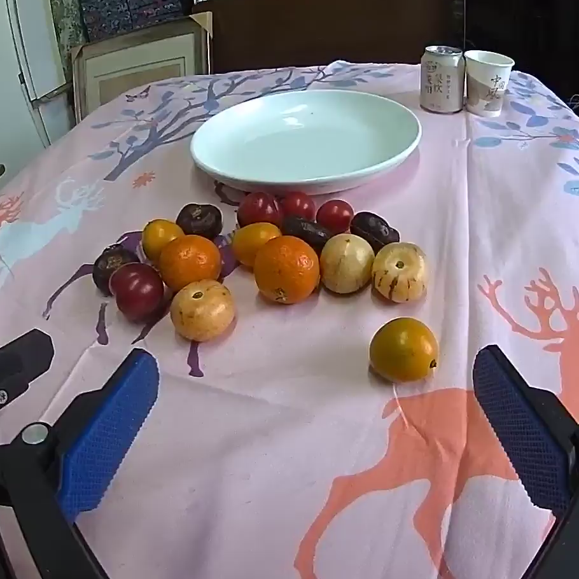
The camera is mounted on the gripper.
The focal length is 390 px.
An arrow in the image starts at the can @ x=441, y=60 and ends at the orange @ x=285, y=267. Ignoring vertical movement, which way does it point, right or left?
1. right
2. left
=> 2
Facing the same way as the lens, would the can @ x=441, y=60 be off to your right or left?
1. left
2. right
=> 2
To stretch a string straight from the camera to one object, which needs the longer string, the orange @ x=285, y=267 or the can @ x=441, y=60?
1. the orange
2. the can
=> 2
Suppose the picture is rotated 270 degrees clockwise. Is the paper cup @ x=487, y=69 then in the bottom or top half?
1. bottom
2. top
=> 2
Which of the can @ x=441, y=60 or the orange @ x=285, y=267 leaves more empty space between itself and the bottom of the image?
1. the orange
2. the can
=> 2
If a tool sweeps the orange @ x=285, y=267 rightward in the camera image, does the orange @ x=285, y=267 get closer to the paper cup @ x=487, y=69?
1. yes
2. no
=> 1
